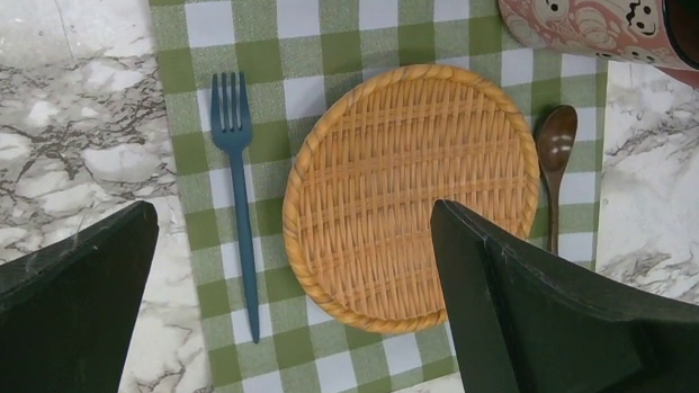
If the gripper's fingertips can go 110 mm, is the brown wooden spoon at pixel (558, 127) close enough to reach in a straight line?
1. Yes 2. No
2
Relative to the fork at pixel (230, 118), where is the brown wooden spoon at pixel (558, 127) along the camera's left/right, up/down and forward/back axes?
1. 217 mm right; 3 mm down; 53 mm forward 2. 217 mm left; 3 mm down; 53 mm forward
1
